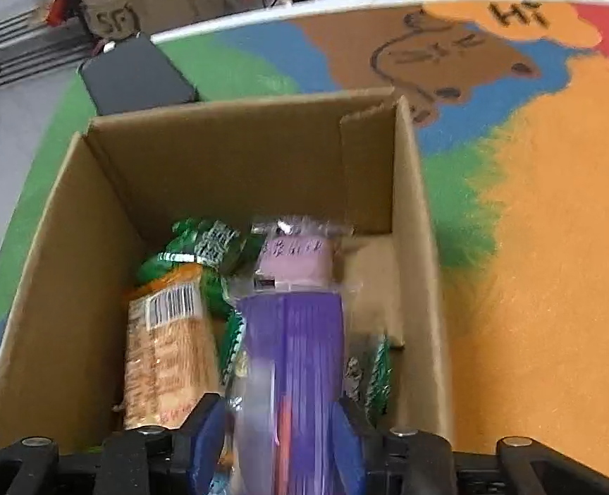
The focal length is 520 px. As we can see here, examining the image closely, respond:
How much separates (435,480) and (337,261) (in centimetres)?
21.6

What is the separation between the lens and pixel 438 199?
317mm

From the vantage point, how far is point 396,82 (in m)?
0.391

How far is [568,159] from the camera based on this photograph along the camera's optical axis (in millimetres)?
323

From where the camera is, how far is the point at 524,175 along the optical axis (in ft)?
1.048

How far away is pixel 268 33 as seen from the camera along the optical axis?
1.506 ft

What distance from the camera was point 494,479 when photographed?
0.085m

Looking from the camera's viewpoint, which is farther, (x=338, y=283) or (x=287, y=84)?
(x=287, y=84)

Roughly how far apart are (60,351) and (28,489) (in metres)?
0.155

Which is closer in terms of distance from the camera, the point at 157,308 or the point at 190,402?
the point at 190,402

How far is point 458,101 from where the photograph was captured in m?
0.369

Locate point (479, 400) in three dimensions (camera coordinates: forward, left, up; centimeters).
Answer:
(24.1, -8.7, -7.4)

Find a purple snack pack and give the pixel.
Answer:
(294,373)

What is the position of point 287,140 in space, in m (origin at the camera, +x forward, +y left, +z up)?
(0.246, 0.008, 0.051)

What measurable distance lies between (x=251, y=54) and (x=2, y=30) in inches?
80.53

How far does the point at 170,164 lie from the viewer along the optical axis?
0.845ft

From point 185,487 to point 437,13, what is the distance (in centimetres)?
46.7

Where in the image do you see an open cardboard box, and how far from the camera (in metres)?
(421, 253), 0.185 metres
